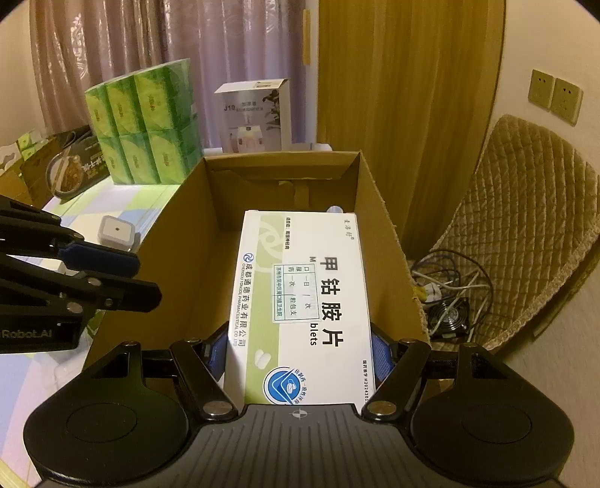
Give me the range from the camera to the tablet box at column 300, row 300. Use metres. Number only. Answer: 0.124
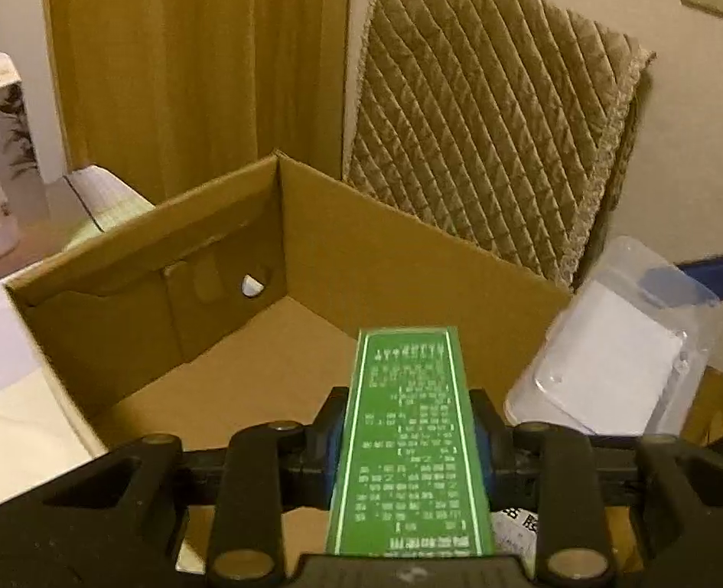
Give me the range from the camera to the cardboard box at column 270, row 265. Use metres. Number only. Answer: 0.442
